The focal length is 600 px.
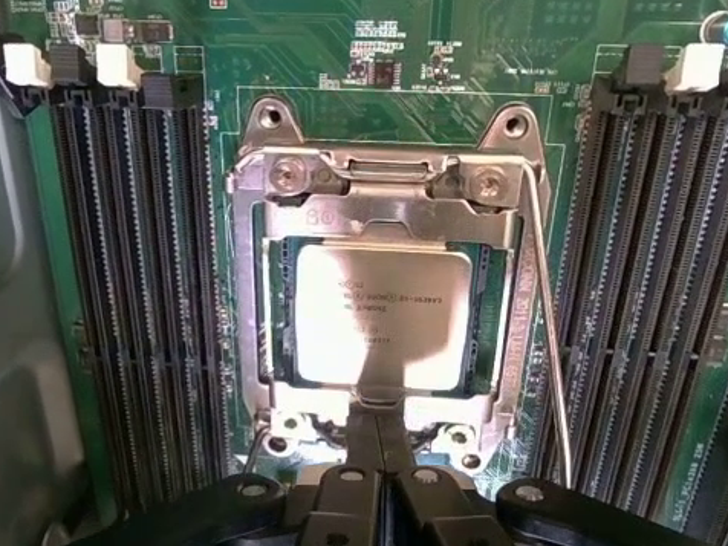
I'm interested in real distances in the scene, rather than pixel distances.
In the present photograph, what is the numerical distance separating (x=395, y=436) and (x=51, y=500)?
116 millimetres

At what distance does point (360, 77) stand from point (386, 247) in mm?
40

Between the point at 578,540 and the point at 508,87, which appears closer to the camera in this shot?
the point at 578,540

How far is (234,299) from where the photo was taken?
160mm

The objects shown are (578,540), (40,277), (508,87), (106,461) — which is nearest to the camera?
(578,540)

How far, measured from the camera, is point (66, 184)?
0.485ft

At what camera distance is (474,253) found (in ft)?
0.481

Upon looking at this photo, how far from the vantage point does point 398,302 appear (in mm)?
151

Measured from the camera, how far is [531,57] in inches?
5.30

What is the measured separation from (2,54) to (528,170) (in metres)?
0.121

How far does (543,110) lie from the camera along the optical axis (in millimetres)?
139

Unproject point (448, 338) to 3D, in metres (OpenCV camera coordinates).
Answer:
(0.021, 0.017, 0.154)

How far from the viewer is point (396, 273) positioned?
0.148 m

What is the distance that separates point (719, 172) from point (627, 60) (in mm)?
42

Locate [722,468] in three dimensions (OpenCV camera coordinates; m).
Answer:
(0.096, 0.053, 0.166)

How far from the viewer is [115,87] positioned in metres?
0.128

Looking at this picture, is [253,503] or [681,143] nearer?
[253,503]
